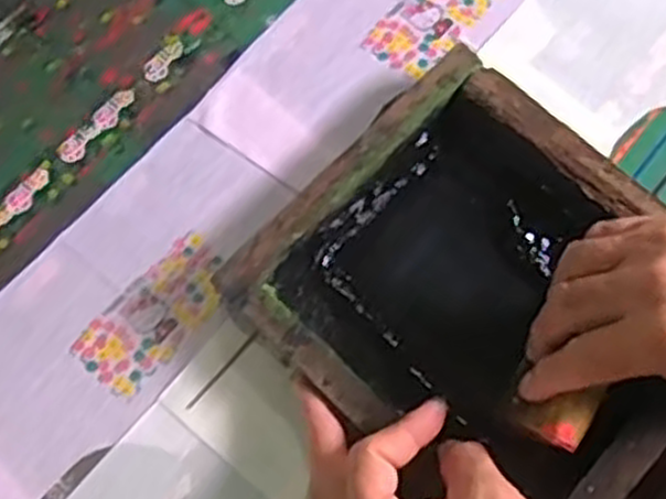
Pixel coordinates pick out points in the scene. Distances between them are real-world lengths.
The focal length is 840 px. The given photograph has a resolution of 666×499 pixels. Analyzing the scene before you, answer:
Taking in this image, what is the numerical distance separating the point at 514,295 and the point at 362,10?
0.737 feet

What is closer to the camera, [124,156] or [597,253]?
[597,253]

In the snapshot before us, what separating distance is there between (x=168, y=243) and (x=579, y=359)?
10.47 inches

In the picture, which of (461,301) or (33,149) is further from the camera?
(33,149)

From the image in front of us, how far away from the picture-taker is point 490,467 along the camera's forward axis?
398 millimetres

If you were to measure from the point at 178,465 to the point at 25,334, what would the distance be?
4.94 inches

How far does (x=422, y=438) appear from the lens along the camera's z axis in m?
0.415

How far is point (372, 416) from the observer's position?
448 mm

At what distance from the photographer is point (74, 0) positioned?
1.959 feet

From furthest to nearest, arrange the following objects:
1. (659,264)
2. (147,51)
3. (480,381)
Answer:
(147,51) > (480,381) > (659,264)

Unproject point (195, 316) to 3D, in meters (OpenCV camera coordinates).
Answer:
(-0.082, 0.040, 0.510)

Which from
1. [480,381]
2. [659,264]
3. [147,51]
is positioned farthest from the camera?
[147,51]

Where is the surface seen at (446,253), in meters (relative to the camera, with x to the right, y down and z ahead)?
(0.069, 0.003, 0.506)

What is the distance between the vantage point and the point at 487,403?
466mm

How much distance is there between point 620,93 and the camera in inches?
21.11

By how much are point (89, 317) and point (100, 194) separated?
0.082 m

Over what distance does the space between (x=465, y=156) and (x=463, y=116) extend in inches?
0.99

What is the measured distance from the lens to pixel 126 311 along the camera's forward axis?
20.36 inches

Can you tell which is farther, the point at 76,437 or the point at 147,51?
the point at 147,51

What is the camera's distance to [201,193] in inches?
21.17

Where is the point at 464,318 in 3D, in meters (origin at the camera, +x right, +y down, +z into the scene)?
(0.078, 0.041, 0.492)

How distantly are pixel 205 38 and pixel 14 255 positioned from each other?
0.188m

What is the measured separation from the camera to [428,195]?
1.694 feet
